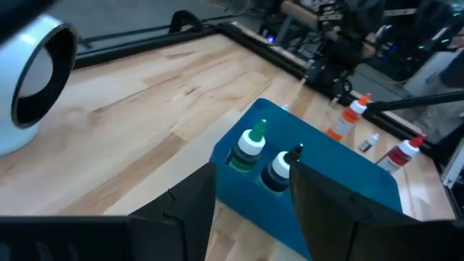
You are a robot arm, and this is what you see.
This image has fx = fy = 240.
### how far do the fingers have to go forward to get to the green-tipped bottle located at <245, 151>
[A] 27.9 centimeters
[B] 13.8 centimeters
B

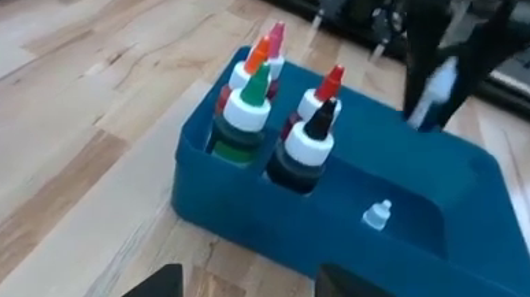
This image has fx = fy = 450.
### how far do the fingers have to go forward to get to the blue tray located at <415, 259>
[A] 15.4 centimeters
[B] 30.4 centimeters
A

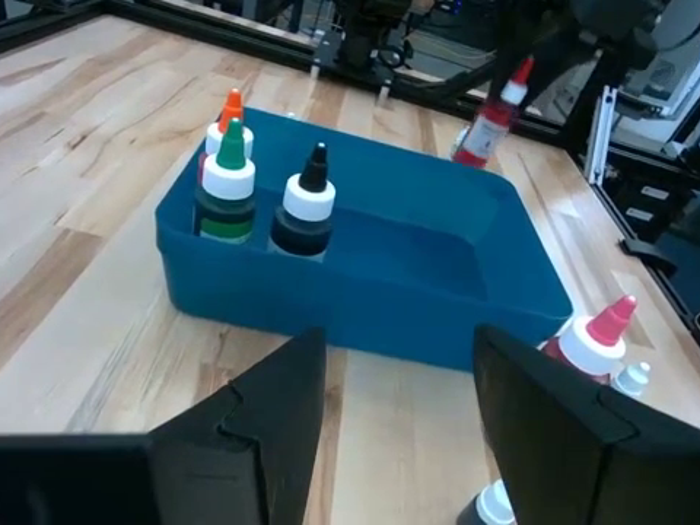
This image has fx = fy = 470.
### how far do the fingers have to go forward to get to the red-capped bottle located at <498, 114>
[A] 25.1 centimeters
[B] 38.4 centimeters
B

